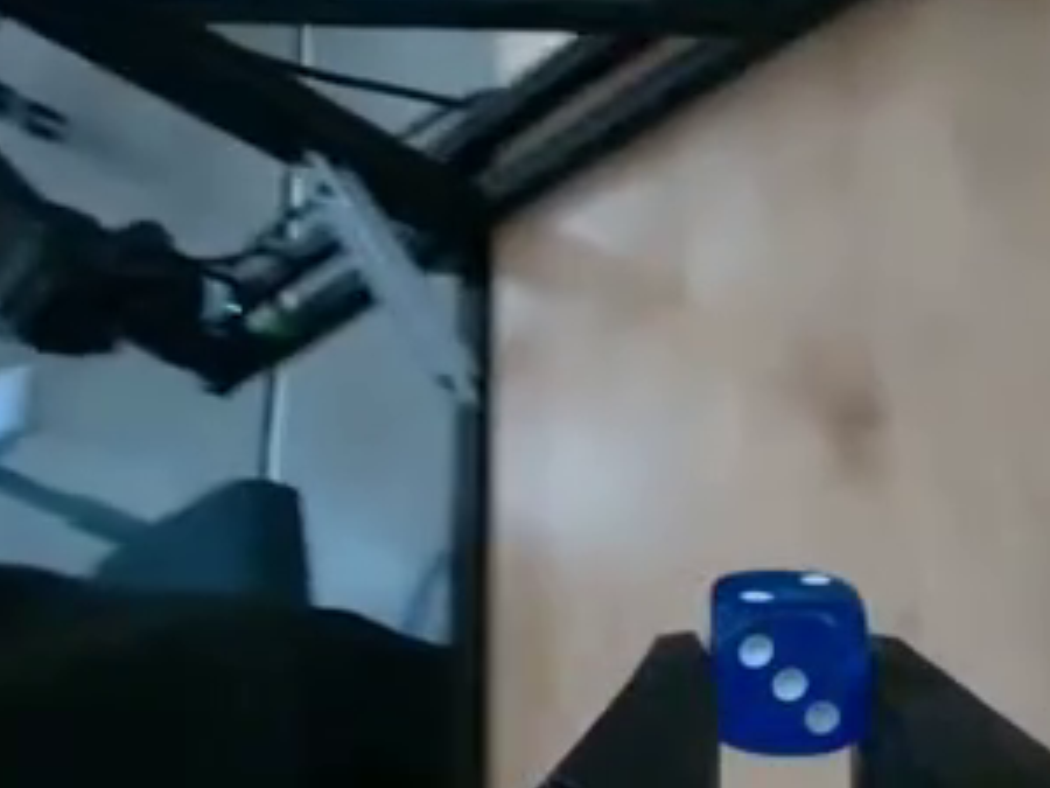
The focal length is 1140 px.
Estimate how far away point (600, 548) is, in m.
0.53
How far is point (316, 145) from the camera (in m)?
0.58
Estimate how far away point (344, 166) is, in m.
0.59
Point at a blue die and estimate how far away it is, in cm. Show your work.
Position in the image: (789, 660)
Edge pixels: (792, 572), (792, 754)
Size in pixels = 754 - 572 = 182 px
Actual size ≈ 1.6 cm
Depth = focal length · actual size / size in pixels = 1140 · 1.6 / 182 = 10.0 cm
